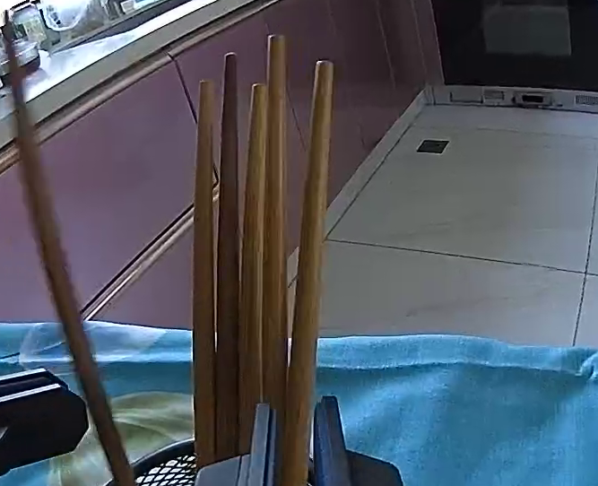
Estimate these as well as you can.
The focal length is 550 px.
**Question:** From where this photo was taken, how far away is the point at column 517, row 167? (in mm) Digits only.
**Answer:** 1804

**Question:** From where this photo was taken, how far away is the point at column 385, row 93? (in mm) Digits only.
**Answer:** 2008

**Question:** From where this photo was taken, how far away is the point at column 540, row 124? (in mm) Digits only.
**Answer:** 2020

